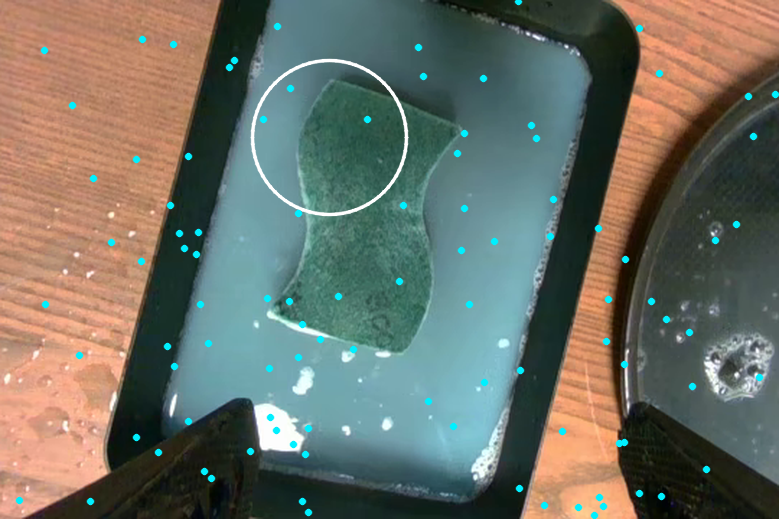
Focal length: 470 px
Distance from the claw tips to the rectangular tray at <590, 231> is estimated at 0.160m.
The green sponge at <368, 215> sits 0.147m from the gripper's fingertips.
